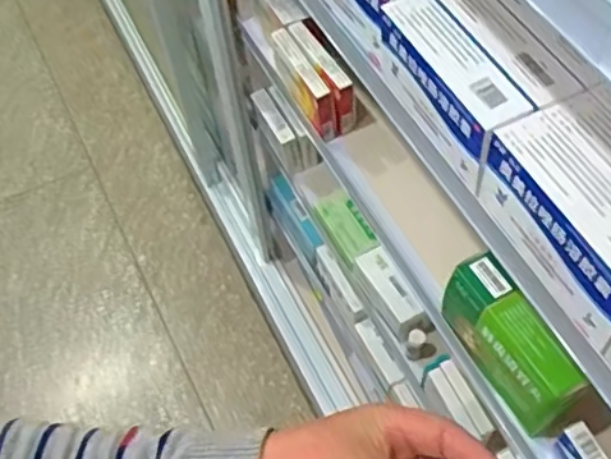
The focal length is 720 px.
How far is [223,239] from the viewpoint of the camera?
69.25 inches

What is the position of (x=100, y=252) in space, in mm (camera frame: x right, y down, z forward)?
(-495, 56, 1746)

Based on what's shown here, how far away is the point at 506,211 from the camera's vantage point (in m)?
0.526

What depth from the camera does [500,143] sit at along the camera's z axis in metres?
0.499

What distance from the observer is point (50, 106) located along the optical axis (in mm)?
1995

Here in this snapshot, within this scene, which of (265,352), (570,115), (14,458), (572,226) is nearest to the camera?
(14,458)

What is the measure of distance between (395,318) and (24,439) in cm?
66.8

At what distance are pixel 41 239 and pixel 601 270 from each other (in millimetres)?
1598

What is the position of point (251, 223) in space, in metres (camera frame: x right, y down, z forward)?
(-0.121, -0.014, 1.612)

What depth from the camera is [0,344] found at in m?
1.745

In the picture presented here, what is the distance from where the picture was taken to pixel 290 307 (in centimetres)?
159.4

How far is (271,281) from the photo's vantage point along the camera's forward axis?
160.4cm

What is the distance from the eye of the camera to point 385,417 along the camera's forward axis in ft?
1.302

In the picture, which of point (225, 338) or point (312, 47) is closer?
point (312, 47)

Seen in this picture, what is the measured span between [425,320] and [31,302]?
1.081 m

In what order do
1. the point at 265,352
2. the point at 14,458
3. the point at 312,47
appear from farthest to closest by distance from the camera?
1. the point at 265,352
2. the point at 312,47
3. the point at 14,458

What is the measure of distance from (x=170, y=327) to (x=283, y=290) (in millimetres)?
282

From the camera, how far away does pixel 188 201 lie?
5.922 feet

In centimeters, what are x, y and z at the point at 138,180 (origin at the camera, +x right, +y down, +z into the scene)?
(-41.9, -12.1, 182.4)

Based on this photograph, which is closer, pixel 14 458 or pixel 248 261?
pixel 14 458

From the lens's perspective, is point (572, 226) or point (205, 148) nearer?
point (572, 226)

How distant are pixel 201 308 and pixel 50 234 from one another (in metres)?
0.449

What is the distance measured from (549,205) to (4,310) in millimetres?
1534
